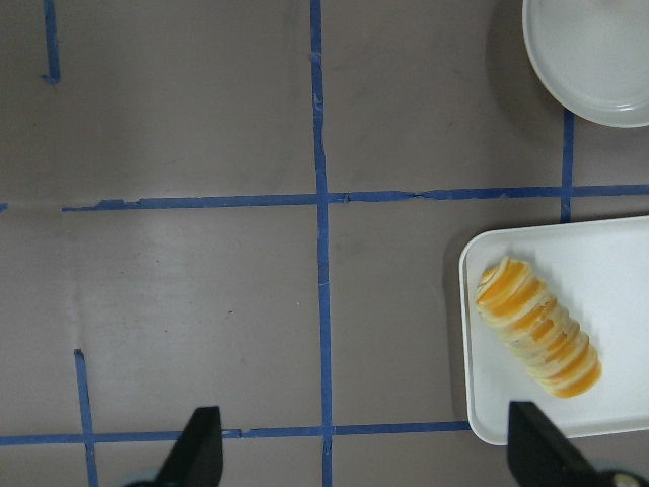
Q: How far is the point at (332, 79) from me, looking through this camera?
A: 43.9 cm
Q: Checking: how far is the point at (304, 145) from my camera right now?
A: 44.7 cm
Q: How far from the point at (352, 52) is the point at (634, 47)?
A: 26.1 cm
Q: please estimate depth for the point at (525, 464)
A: 13.3 cm
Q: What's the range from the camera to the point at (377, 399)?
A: 48.2 cm
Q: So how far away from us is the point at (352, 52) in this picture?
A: 43.6 cm
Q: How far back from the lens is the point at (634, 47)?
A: 43.3 cm
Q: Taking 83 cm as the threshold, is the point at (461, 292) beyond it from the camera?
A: no
